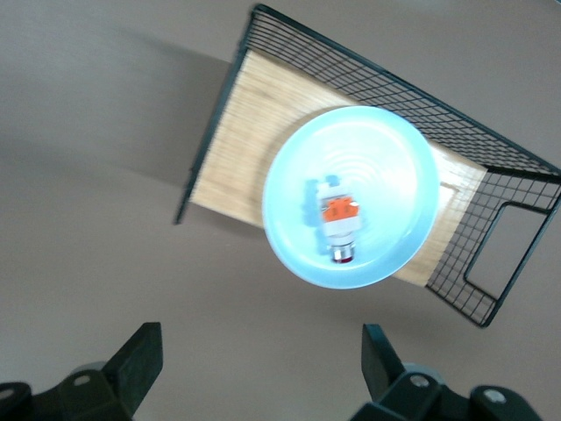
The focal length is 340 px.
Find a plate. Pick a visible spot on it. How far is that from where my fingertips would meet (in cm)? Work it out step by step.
Where the fingertips would meet: at (261, 342), depth ~ 16.4 cm
Plate: at (365, 149), depth ~ 34.0 cm
Forward = object depth - fingertip depth = 34.0 - 16.4 = 17.6 cm
Right of the fingertips ~ 9.2 cm
Down from the fingertips ~ -12.7 cm
Straight-line distance = sqrt(forward**2 + right**2 + down**2) = sqrt(17.6**2 + 9.2**2 + (-12.7)**2) = 23.6 cm
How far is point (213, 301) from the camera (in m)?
0.529
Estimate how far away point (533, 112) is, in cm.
54.3
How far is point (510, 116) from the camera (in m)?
0.537
